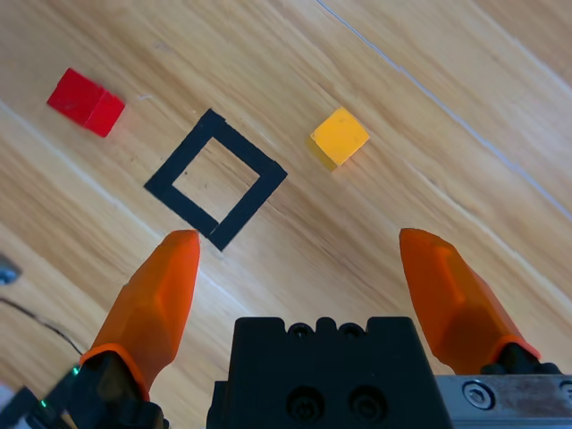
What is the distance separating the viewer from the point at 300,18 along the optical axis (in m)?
0.35

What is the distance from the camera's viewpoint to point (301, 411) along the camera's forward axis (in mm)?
68

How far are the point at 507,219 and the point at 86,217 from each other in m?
0.42

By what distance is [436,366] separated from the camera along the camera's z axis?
34.3cm

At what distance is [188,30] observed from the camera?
349mm

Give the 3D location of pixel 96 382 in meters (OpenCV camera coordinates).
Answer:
(-0.042, 0.035, 0.077)

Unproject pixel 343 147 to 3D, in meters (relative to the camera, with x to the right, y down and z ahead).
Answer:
(0.052, -0.067, 0.313)

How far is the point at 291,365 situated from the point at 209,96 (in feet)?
1.07

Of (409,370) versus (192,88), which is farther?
(192,88)

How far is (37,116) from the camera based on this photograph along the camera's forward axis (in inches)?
13.60

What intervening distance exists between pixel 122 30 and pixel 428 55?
0.31 m

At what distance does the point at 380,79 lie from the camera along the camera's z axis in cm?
35.3

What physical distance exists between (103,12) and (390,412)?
426 millimetres

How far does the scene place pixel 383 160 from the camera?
353 mm

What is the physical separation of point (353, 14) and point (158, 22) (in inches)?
7.75

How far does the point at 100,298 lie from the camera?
1.136 feet

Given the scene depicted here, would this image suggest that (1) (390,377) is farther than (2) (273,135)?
No

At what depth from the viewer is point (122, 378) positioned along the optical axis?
84mm

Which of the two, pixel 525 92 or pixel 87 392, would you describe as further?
pixel 525 92

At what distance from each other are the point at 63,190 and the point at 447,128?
39.2 centimetres

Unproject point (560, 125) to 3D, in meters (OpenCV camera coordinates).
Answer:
(0.283, -0.099, 0.356)
